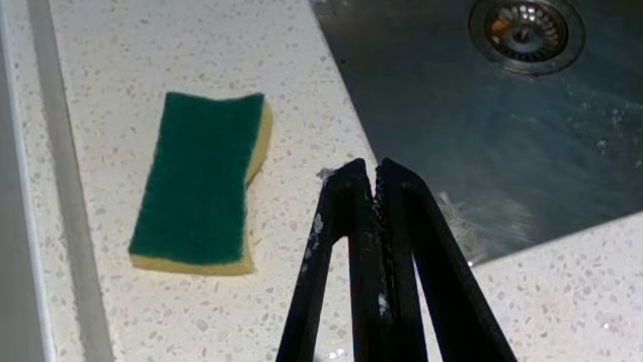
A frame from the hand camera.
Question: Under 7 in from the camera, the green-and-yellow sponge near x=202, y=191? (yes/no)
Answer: no

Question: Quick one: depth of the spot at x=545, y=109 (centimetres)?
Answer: approximately 63.3 cm

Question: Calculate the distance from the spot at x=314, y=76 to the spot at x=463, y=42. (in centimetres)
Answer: approximately 31.2 cm

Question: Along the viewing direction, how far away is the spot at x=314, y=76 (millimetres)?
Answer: approximately 413 mm

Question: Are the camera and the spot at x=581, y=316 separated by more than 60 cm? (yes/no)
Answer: no

